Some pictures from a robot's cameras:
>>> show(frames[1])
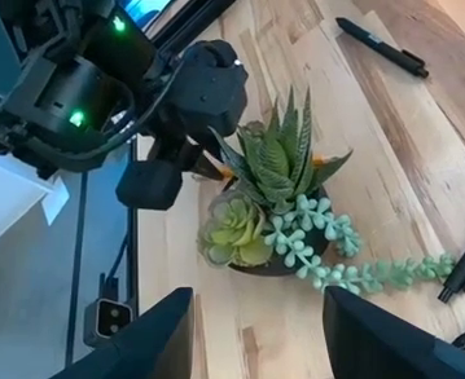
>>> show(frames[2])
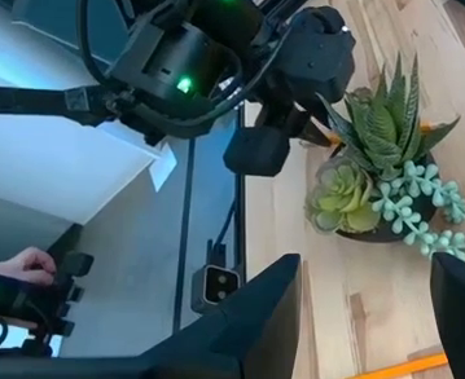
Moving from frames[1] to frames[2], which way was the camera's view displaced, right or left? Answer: left
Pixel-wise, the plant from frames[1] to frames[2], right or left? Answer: right
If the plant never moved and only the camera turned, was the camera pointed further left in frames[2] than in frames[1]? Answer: yes
